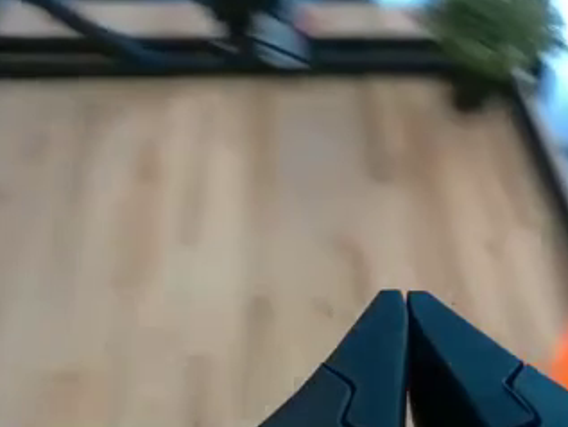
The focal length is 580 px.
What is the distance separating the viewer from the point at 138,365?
54.4 centimetres

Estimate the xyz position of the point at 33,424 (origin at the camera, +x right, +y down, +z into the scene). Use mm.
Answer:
(-208, 177, 514)

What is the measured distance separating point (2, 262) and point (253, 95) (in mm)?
355

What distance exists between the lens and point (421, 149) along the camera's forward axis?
71.3 centimetres

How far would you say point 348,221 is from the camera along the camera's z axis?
0.64 meters

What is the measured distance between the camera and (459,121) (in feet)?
2.45

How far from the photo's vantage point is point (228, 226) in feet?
2.11

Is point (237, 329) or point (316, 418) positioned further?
point (237, 329)

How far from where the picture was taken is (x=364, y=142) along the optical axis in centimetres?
72.2

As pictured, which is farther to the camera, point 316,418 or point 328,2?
point 328,2

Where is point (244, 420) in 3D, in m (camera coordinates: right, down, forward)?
(-0.033, 0.178, 0.506)

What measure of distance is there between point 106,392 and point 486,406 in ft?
1.70

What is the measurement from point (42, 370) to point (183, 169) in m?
0.26

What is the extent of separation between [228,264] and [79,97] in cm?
33.0

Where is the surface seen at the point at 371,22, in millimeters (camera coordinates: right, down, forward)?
(132, -284, 864)

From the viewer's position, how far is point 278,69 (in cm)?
80.5

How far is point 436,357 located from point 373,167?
0.63m

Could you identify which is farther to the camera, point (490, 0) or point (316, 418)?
point (490, 0)

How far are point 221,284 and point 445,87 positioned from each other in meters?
0.42

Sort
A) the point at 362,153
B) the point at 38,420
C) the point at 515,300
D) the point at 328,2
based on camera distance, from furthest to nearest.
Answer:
1. the point at 328,2
2. the point at 362,153
3. the point at 515,300
4. the point at 38,420

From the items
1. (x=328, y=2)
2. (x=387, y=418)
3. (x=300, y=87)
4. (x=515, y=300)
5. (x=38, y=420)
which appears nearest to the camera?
(x=387, y=418)

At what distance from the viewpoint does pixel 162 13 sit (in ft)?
2.92

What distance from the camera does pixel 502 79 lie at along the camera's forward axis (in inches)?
28.48
